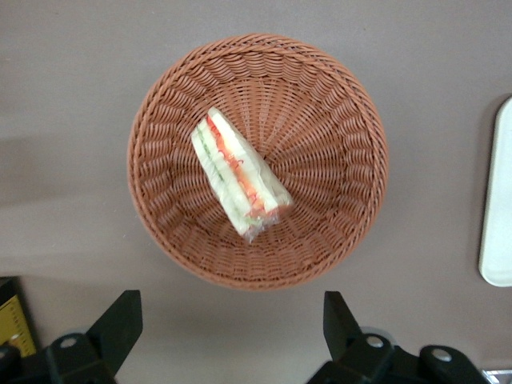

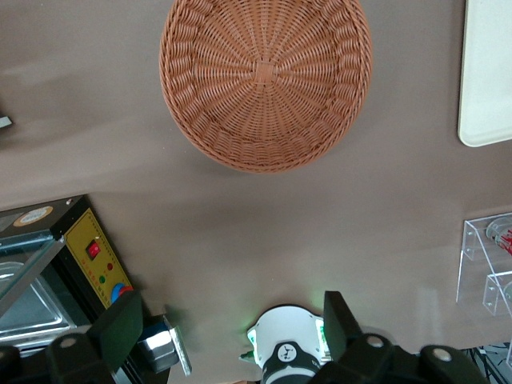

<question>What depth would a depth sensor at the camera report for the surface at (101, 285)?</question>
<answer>55.6 centimeters</answer>
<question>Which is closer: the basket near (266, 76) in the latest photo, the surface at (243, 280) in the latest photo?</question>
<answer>the basket near (266, 76) in the latest photo</answer>
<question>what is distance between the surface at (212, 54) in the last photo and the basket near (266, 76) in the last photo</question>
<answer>8.4 centimeters</answer>
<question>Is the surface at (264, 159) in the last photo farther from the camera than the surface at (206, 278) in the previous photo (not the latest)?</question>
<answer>yes</answer>
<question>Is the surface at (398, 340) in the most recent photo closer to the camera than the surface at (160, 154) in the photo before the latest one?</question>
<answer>no</answer>
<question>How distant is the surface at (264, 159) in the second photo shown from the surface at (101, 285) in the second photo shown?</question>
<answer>37.1 centimeters</answer>
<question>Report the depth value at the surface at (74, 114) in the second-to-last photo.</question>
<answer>38.5 centimeters</answer>
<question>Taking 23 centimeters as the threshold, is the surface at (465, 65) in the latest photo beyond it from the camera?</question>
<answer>yes</answer>
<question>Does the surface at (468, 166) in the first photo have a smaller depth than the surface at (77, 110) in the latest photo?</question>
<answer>yes</answer>
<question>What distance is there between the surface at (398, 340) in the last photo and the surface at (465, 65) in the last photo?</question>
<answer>64.2 centimeters</answer>
